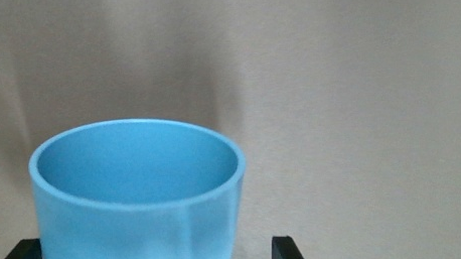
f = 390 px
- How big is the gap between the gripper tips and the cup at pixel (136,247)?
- Around 0.049 m to the cup at pixel (136,247).
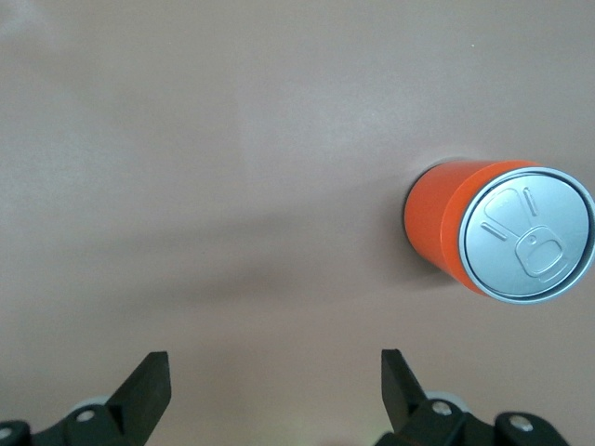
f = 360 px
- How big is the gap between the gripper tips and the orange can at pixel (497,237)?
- Around 0.362 m to the orange can at pixel (497,237).
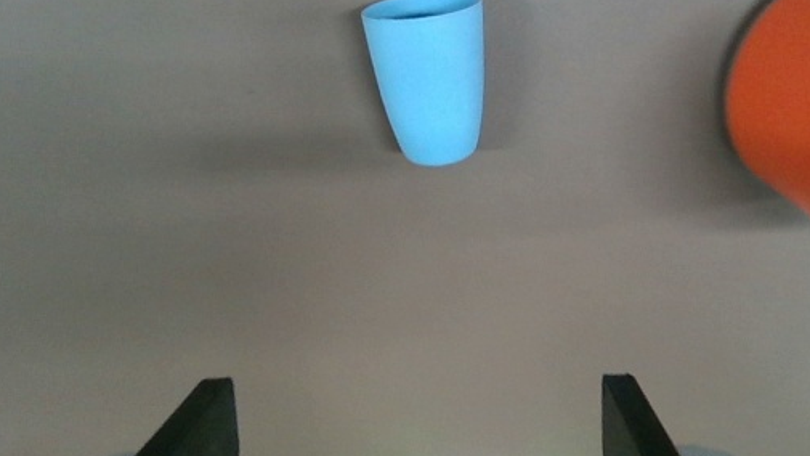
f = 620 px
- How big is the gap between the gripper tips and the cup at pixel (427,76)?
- Around 0.250 m to the cup at pixel (427,76).
